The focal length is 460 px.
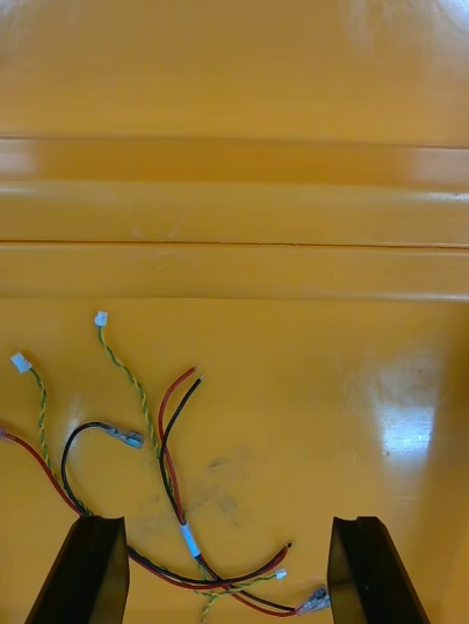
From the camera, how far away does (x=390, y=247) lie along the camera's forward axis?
0.377ft

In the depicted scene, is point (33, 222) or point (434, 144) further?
point (434, 144)

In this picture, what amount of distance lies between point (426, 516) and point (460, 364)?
0.095 m

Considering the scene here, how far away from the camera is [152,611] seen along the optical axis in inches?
10.75

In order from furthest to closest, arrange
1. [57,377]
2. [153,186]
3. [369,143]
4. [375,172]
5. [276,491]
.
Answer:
1. [276,491]
2. [57,377]
3. [369,143]
4. [375,172]
5. [153,186]

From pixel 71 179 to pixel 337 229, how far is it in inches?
2.56

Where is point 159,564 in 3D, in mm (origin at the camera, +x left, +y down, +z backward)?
(42, 141, -255)

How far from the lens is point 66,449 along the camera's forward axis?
8.58 inches

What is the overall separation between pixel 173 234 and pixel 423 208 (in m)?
0.061

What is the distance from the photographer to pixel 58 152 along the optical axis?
0.149 meters

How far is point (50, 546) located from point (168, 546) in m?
0.064

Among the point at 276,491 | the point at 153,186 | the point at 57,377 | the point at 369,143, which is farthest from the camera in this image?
the point at 276,491

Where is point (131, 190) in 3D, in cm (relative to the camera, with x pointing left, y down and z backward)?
(2.4, -2.9, -10.8)

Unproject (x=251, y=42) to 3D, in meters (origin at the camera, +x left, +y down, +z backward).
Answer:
(-0.006, -0.090, -0.150)

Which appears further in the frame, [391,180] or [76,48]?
[76,48]

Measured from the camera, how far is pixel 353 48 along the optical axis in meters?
0.152

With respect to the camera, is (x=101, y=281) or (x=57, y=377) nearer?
(x=101, y=281)

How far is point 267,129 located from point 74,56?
69mm

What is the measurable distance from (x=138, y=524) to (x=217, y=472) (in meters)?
0.055

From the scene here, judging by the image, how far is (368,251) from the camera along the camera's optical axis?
11.5 cm

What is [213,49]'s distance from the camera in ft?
0.495

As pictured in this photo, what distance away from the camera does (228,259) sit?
0.377 ft

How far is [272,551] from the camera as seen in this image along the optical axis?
9.99 inches
